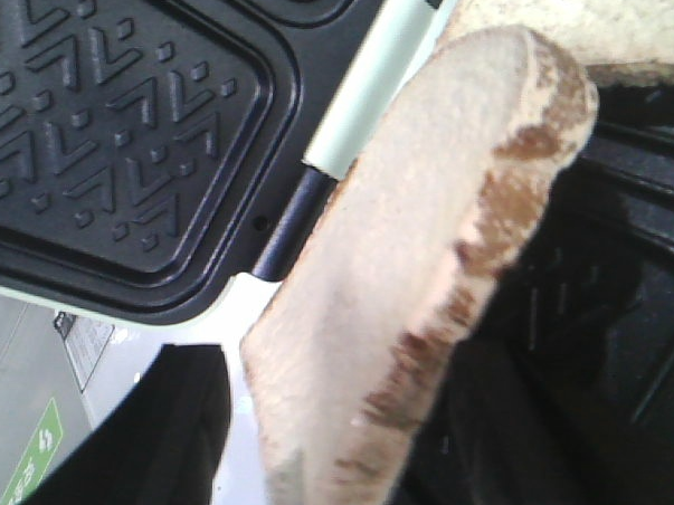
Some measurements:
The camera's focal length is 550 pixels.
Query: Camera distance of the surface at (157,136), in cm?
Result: 19.4 centimetres.
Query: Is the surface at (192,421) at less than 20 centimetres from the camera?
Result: Yep.
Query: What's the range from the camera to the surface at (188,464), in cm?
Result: 8.1 centimetres.
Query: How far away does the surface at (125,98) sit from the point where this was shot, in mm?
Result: 185 millimetres.
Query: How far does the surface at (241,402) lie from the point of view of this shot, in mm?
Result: 311 millimetres.
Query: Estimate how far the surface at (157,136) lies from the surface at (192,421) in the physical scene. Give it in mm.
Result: 133 millimetres.
